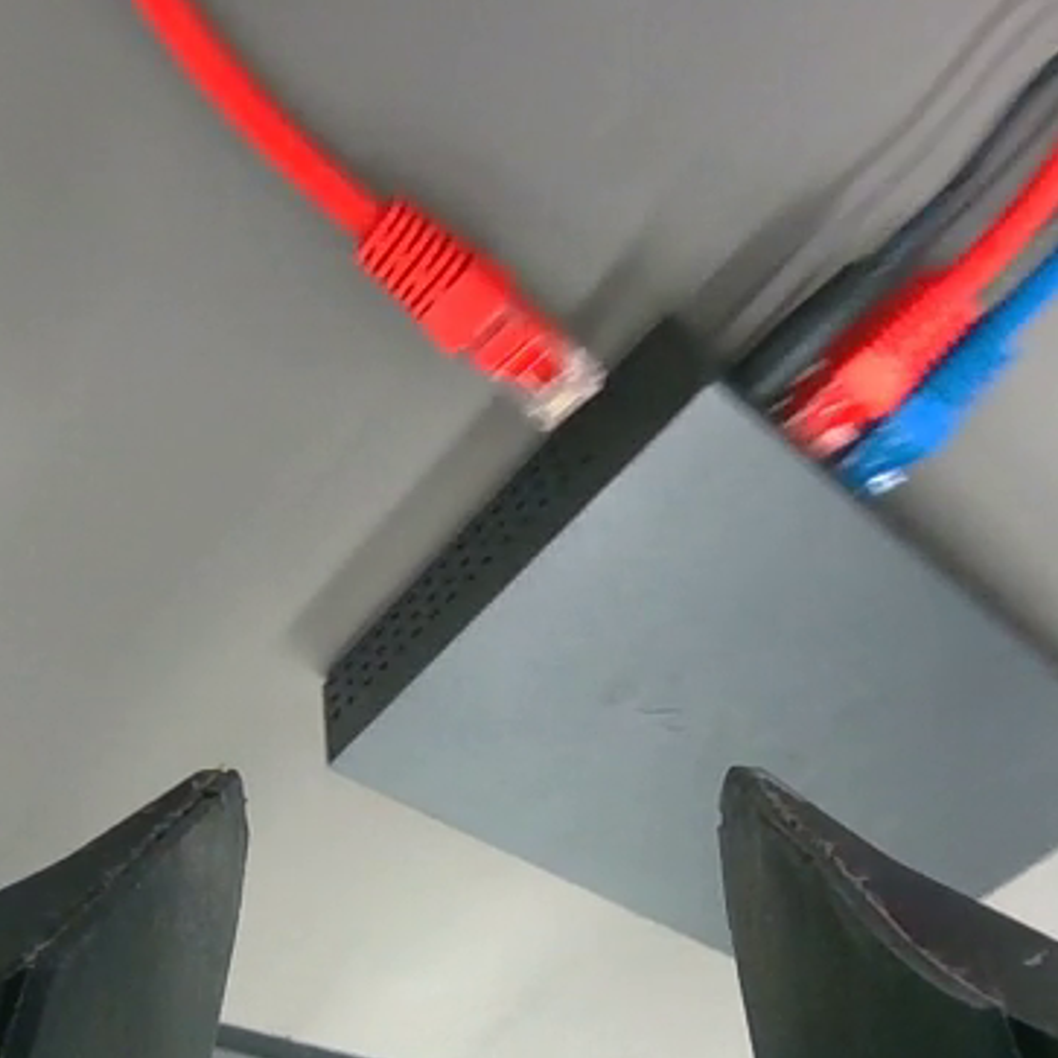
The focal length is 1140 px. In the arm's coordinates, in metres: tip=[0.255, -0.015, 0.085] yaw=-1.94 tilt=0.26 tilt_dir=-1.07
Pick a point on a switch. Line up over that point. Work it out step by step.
Switch: pixel (750, 680)
Spot straight below the gripper: (412, 496)
Gap right in the image ≈ 0.060 m
Gap up in the image ≈ -0.031 m
Image right, in the arm's axes = (cos(yaw), sin(yaw)) = (cos(-1.94), sin(-1.94)) = (-0.361, -0.933)
Image up, in the arm's axes = (-sin(yaw), cos(yaw)) = (0.933, -0.361)
Move = gap right × image right + gap up × image up = 0.060 × (-0.361, -0.933) + (-0.031) × (0.933, -0.361) = (-0.051, -0.045) m
New position = tip + move = (0.255, -0.015) + (-0.051, -0.045) = (0.204, -0.060) m
Length of the move = √((-0.051)² + (-0.045)²) = 0.068 m
Lined up before the move (within 0.02 m)? 0.068 ≥ 0.02, so no
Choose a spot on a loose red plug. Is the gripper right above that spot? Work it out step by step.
Loose red plug: pixel (473, 301)
Spot straight below the gripper: (412, 496)
Gap right in the image ≈ 0.010 m
Gap up in the image ≈ 0.043 m
Image right, in the arm's axes = (cos(yaw), sin(yaw)) = (cos(-1.94), sin(-1.94)) = (-0.361, -0.933)
Image up, in the arm's axes = (-sin(yaw), cos(yaw)) = (0.933, -0.361)
Move = gap right × image right + gap up × image up = 0.010 × (-0.361, -0.933) + 0.043 × (0.933, -0.361) = (0.037, -0.025) m
New position = tip + move = (0.255, -0.015) + (0.037, -0.025) = (0.292, -0.040) m
Length of the move = √(0.037² + (-0.025)²) = 0.045 m
Lined up (within 0.02 m)? 0.045 ≥ 0.02, so no
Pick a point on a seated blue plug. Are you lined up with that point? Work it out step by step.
Seated blue plug: pixel (919, 441)
Spot straight below the gripper: (412, 496)
Gap right in the image ≈ 0.087 m
Gap up in the image ≈ 0.013 m
Image right, in the arm's axes = (cos(yaw), sin(yaw)) = (cos(-1.94), sin(-1.94)) = (-0.361, -0.933)
Image up, in the arm's axes = (-sin(yaw), cos(yaw)) = (0.933, -0.361)
Move = gap right × image right + gap up × image up = 0.087 × (-0.361, -0.933) + 0.013 × (0.933, -0.361) = (-0.019, -0.086) m
New position = tip + move = (0.255, -0.015) + (-0.019, -0.086) = (0.236, -0.101) m
Length of the move = √((-0.019)² + (-0.086)²) = 0.088 m
Lined up (within 0.02 m)? 0.088 ≥ 0.02, so no
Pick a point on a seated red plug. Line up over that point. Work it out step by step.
Seated red plug: pixel (890, 365)
Spot straight below the gripper: (412, 496)
Gap right in the image ≈ 0.078 m
Gap up in the image ≈ 0.028 m
Image right, in the arm's axes = (cos(yaw), sin(yaw)) = (cos(-1.94), sin(-1.94)) = (-0.361, -0.933)
Image up, in the arm's axes = (-sin(yaw), cos(yaw)) = (0.933, -0.361)
Move = gap right × image right + gap up × image up = 0.078 × (-0.361, -0.933) + 0.028 × (0.933, -0.361) = (-0.002, -0.083) m
New position = tip + move = (0.255, -0.015) + (-0.002, -0.083) = (0.253, -0.098) m
Length of the move = √((-0.002)² + (-0.083)²) = 0.083 m
Lined up before the move (within 0.02 m)? 0.083 ≥ 0.02, so no
